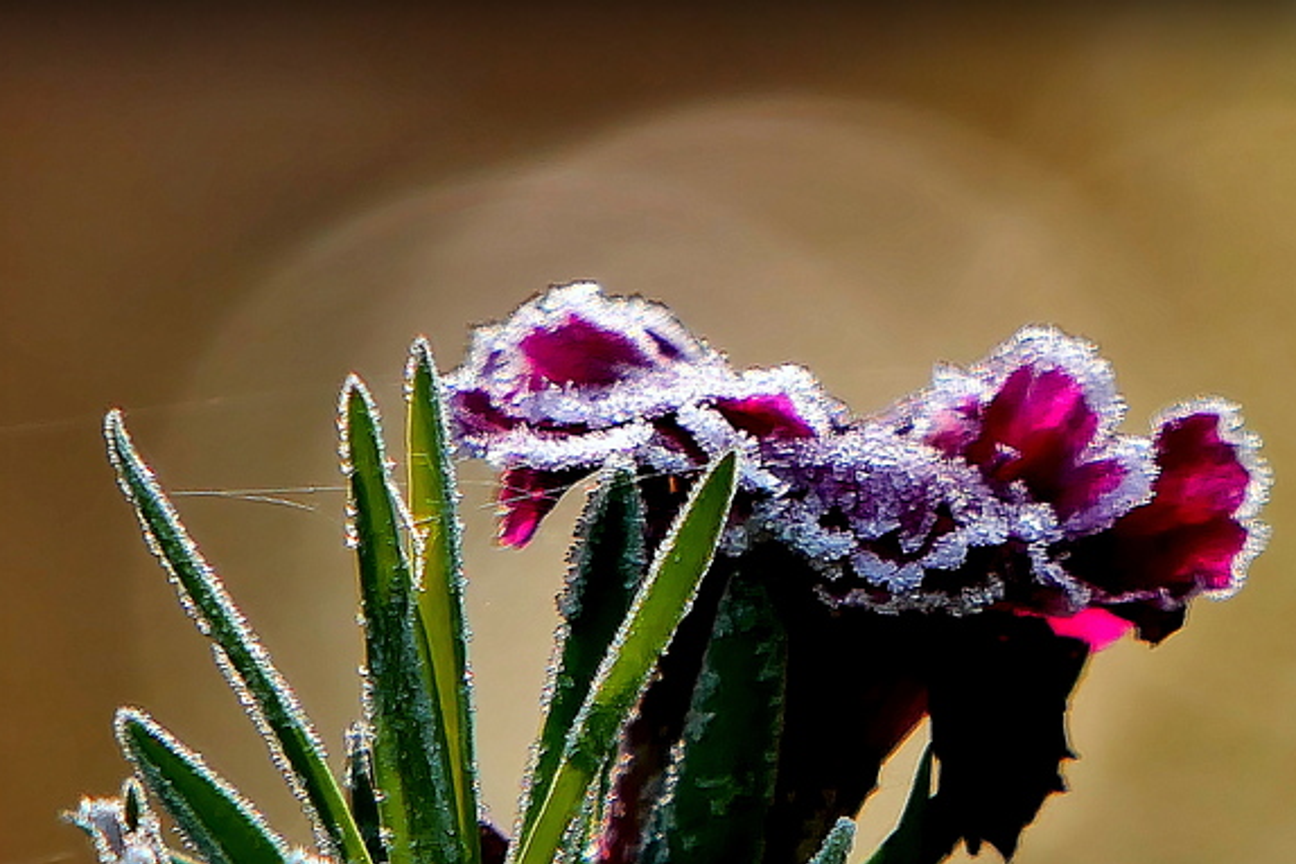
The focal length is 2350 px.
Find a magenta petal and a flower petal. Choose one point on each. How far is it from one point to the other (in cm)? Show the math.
Magenta petal: pixel (1184, 517), depth: about 10.6 cm
Flower petal: pixel (1001, 723), depth: about 10.5 cm
Difference across the image: about 1.2 cm
Depth difference = 10.6 - 10.5 = 0.1 cm
Straight-line distance = sqrt(difference across the image^2 + depth difference^2) = sqrt(1.2^2 + 0.1^2) = 1.2 cm
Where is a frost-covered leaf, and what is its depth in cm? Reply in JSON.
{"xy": [445, 659], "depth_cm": 9.9}
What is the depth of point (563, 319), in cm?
10.7
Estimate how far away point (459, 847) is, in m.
0.096
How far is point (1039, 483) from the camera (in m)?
0.102
